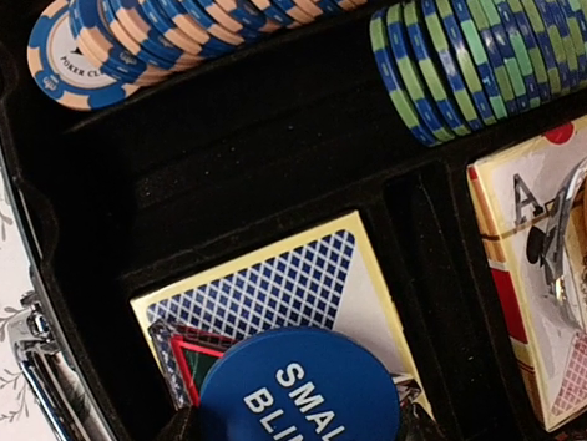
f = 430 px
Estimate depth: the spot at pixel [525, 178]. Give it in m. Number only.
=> 0.106
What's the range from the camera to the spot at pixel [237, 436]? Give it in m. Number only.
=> 0.092
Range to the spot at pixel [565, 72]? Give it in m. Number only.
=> 0.095
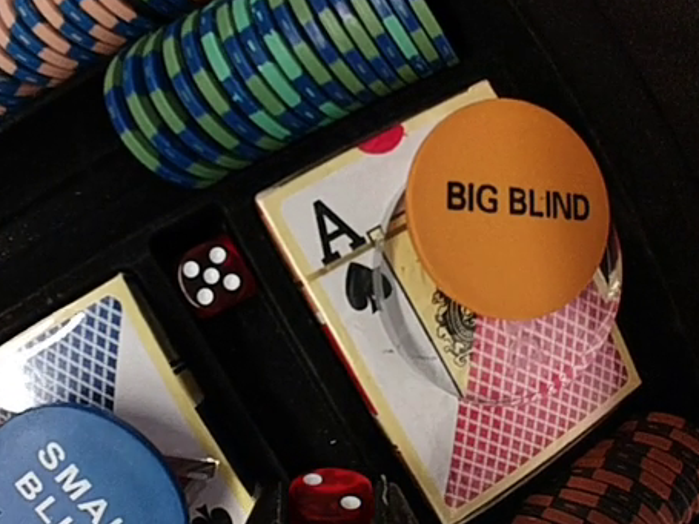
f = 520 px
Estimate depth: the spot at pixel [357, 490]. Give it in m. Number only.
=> 0.087
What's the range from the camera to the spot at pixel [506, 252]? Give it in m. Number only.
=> 0.106
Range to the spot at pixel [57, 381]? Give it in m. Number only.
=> 0.104
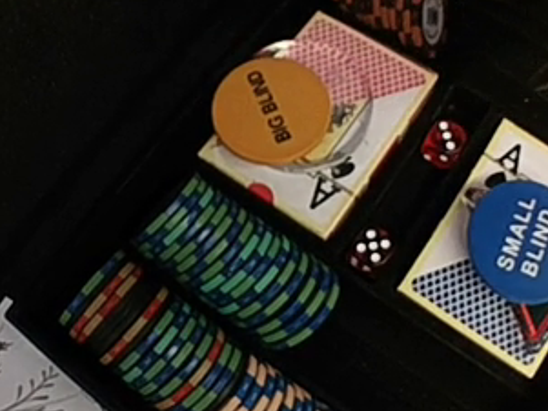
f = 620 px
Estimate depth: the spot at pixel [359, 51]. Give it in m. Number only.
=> 0.270
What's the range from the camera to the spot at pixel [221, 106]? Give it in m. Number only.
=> 0.249
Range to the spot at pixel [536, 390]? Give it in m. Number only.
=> 0.217
